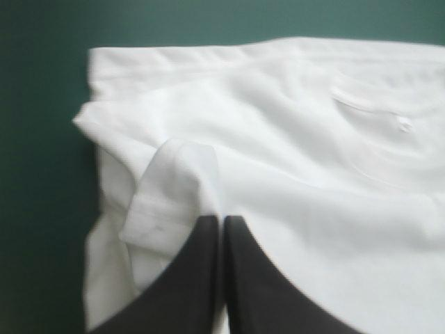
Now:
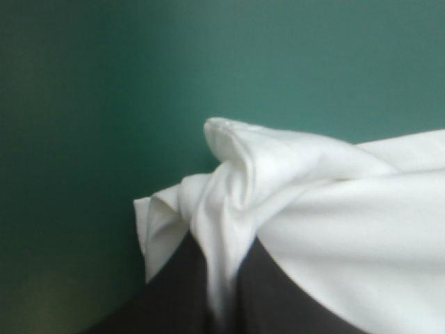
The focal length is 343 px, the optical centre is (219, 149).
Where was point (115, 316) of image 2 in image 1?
on the gripper
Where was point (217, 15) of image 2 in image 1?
out of view
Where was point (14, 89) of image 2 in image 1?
out of view
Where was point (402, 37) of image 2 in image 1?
out of view
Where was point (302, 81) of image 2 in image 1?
[190, 9]
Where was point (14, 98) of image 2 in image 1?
out of view
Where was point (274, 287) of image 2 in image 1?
on the gripper
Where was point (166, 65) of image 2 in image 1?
out of view
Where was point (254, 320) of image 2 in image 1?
on the gripper
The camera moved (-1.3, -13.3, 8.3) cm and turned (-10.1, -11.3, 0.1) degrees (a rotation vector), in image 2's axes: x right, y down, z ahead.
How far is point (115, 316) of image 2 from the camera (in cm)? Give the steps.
Match in image 1: it moves with the camera, so can't triangulate
Depth by eye ≈ 6.3 cm
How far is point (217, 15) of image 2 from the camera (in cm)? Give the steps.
Match in image 1: out of view, so can't triangulate
Depth by eye ≈ 19.0 cm
